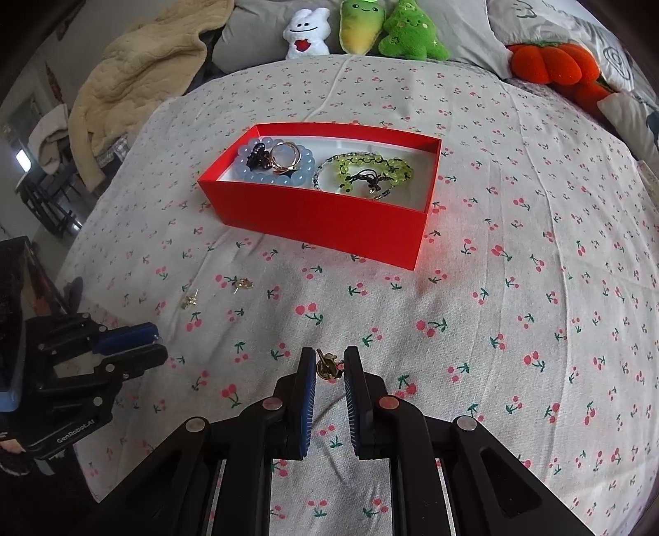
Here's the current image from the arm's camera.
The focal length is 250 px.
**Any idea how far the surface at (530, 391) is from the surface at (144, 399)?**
Approximately 27.4 cm

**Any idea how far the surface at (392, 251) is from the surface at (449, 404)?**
Approximately 10.3 cm

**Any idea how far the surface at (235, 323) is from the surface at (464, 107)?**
Approximately 39.9 cm

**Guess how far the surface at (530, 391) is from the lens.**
Approximately 11.5 cm

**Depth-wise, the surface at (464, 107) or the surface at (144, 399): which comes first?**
The surface at (144, 399)

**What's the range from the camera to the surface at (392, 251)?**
Approximately 16.2 cm

